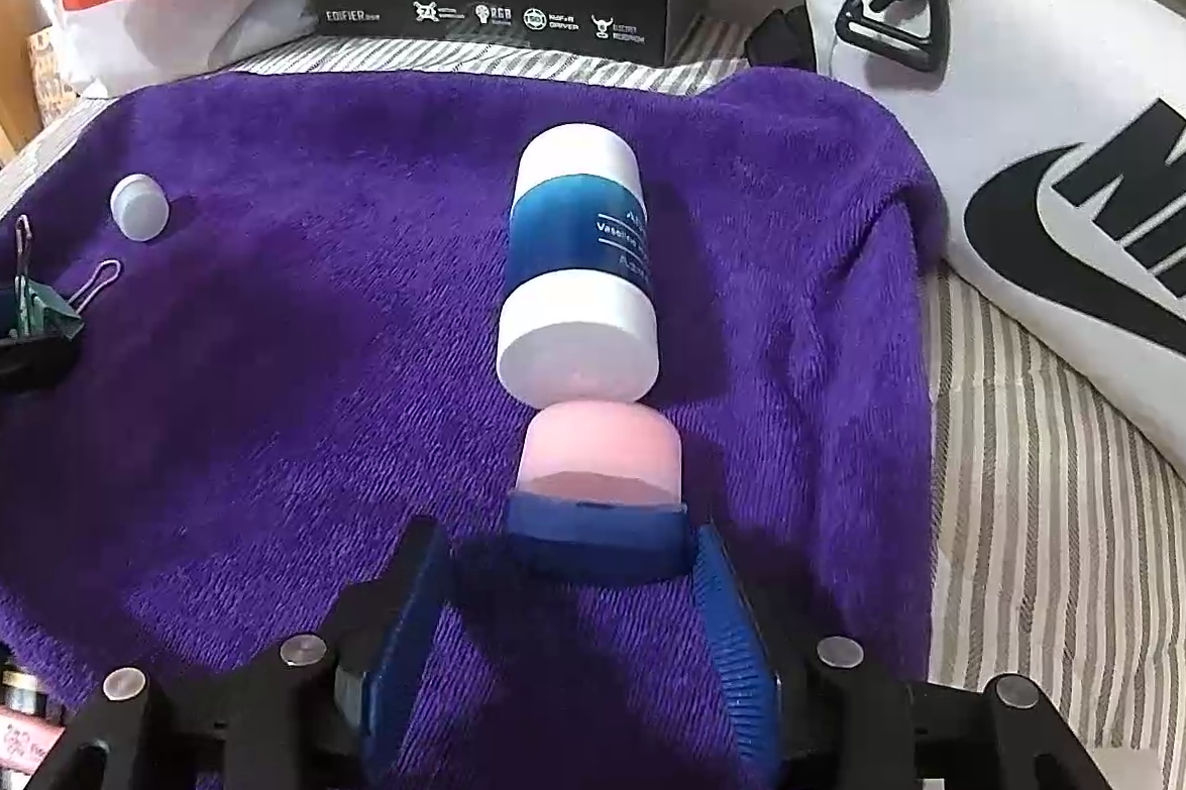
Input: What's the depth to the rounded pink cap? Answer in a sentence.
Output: The depth of the rounded pink cap is 122 mm.
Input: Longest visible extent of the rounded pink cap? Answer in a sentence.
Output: The longest visible dimension of the rounded pink cap is 33 mm.
